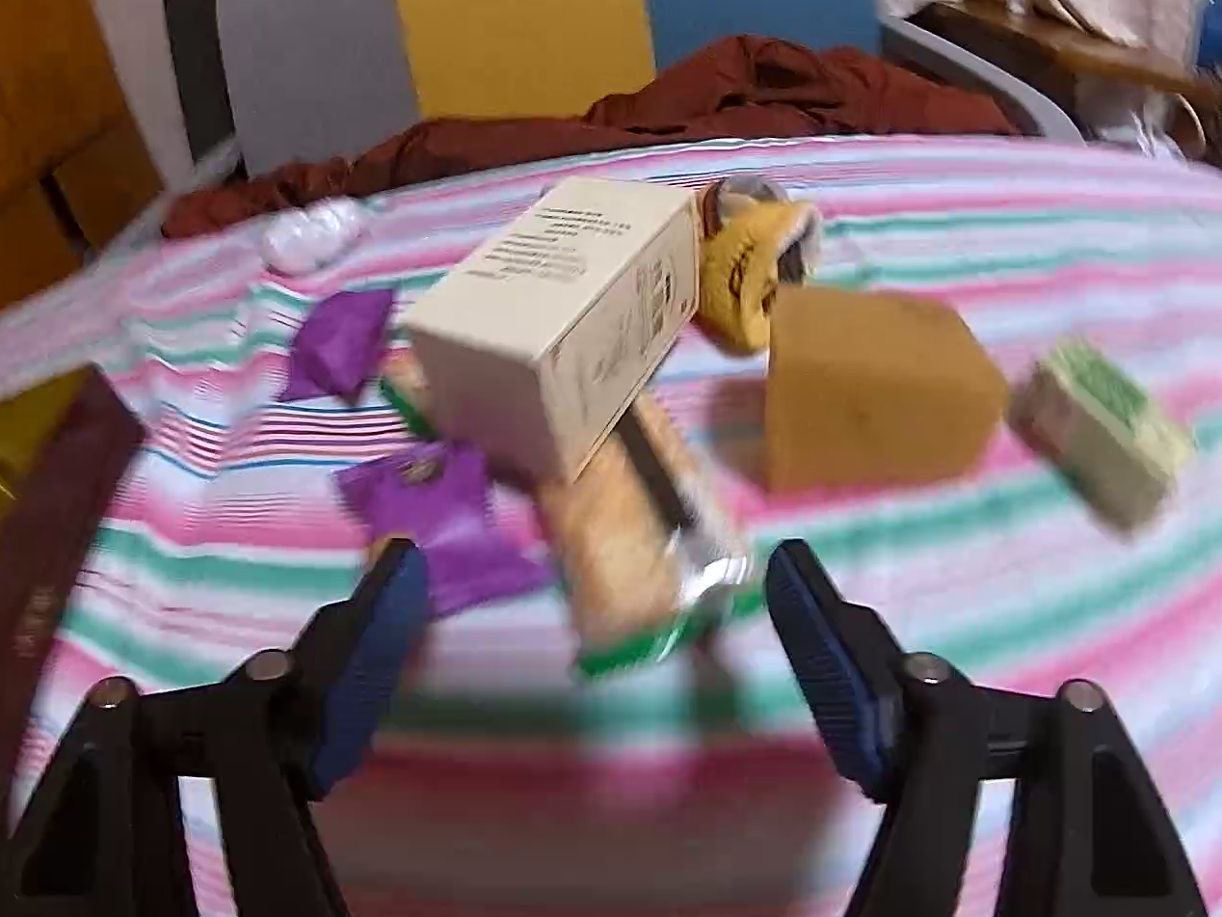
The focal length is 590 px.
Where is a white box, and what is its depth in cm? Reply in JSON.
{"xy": [536, 341], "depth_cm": 14.2}
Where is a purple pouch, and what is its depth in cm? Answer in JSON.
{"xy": [428, 494], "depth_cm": 16.4}
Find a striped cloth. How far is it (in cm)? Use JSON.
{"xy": [669, 816], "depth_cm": 11.5}
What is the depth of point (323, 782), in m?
0.059
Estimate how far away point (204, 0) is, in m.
0.785
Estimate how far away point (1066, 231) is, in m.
0.261
